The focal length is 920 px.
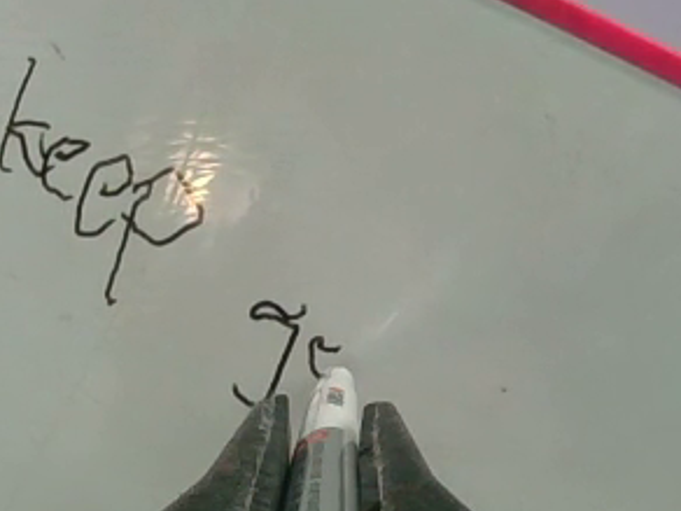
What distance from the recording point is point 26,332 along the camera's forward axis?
23.6 cm

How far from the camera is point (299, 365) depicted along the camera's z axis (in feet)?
0.723

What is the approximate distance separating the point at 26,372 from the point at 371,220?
10.1 centimetres

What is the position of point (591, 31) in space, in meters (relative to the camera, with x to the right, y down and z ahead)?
(0.052, -0.046, 0.190)

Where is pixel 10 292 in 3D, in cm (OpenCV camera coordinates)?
(-8.4, 1.0, 23.5)

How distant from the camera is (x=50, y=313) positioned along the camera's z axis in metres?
0.234

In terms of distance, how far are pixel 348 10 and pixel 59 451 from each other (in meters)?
0.135

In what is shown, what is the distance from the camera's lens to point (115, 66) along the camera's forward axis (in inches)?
8.55

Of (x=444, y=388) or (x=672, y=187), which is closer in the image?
(x=672, y=187)

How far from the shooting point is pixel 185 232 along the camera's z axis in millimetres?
221

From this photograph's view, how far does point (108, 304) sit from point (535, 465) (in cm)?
11.1

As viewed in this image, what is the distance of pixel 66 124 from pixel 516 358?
12.0cm

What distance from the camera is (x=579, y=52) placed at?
19.1 centimetres

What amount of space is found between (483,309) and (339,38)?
0.223 ft

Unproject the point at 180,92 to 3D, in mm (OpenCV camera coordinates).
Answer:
(-37, -37, 214)

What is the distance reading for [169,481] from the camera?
235 mm

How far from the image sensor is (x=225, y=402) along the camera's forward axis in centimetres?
22.7

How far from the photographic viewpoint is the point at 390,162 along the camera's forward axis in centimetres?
20.6

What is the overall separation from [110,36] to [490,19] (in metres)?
0.087
